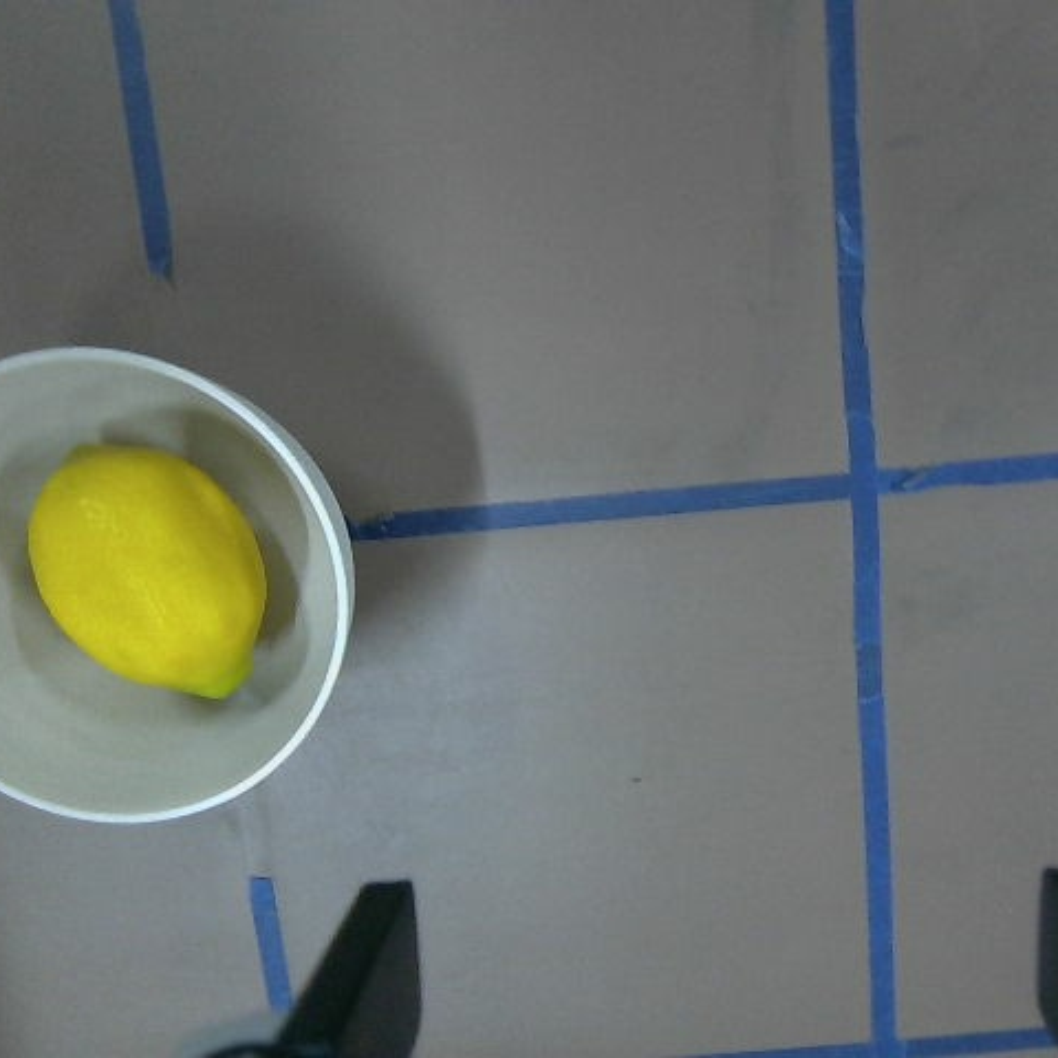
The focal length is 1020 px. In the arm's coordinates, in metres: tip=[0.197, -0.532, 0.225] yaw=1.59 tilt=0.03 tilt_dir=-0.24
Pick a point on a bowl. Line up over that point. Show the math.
Bowl: pixel (84, 743)
Where the gripper would land: (685, 606)
Gap right in the picture ≈ -0.209 m
Gap up in the picture ≈ -0.036 m
Picture right, in the arm's axes = (cos(yaw), sin(yaw)) = (cos(1.59), sin(1.59)) = (-0.019, 1.000)
Picture up, in the arm's axes = (-sin(yaw), cos(yaw)) = (-1.000, -0.019)
Move = gap right · picture right + gap up · picture up = -0.209 · (-0.019, 1.000) + (-0.036) · (-1.000, -0.019) = (0.040, -0.208) m
Goal = tip + move = (0.197, -0.532) + (0.040, -0.208) = (0.237, -0.740) m
Length of the move = √(0.040² + (-0.208)²) = 0.212 m
Lined up to begin with (within 0.02 m)? 0.212 ≥ 0.02, so no
